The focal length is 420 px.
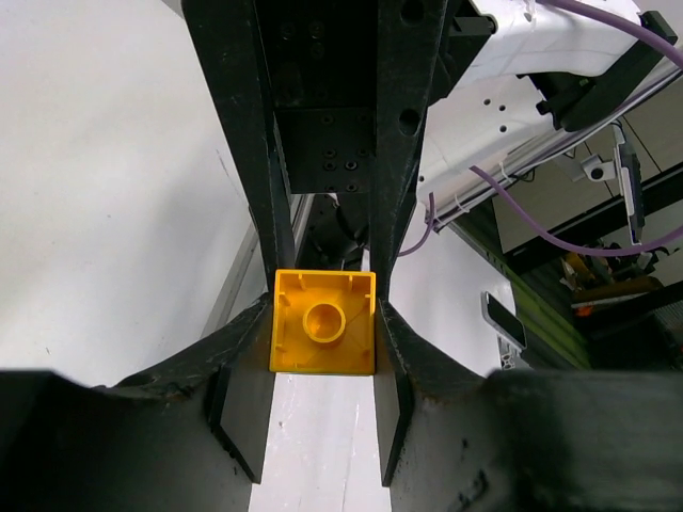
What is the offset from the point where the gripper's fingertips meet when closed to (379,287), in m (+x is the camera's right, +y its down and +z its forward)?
(0.020, -0.006, 0.006)

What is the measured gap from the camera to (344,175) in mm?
196

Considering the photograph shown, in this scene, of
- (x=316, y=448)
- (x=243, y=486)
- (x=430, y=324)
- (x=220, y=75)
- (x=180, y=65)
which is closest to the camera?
(x=243, y=486)

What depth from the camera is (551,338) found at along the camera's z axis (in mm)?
3612

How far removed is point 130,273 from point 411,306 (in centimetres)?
44.5

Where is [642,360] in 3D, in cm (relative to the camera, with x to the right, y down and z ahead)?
(267.6, 88.9, 367.7)

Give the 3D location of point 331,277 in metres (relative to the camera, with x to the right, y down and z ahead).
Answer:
(-0.003, 0.006, 0.134)

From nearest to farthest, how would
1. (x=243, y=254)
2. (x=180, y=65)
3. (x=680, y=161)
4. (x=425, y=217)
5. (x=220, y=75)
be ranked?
1. (x=220, y=75)
2. (x=243, y=254)
3. (x=180, y=65)
4. (x=425, y=217)
5. (x=680, y=161)

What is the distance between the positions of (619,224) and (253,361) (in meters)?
4.029

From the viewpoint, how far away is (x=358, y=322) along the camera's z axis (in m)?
0.133

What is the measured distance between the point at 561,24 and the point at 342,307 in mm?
299

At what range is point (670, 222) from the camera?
325.4cm

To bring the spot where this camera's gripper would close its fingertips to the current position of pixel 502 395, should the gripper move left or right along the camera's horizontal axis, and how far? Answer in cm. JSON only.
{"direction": "right", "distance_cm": 1.9}

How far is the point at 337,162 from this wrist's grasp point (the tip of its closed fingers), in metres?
0.073

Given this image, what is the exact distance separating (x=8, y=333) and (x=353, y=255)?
0.412m

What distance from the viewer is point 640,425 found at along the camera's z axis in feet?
0.102

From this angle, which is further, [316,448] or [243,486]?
[316,448]

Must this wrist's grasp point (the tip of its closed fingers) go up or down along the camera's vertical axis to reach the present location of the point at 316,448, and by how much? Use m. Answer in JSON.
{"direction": "down", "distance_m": 0.188}

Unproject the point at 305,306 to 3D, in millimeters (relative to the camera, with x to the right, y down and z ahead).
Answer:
(-11, 15, 135)

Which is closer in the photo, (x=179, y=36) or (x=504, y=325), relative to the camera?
(x=179, y=36)

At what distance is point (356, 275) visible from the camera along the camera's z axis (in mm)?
134

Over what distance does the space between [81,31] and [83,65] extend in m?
0.059

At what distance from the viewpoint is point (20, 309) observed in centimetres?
33.3

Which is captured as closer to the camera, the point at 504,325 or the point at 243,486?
the point at 243,486

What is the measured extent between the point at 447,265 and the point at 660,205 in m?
2.949

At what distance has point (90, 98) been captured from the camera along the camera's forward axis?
472 millimetres

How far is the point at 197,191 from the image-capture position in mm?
516
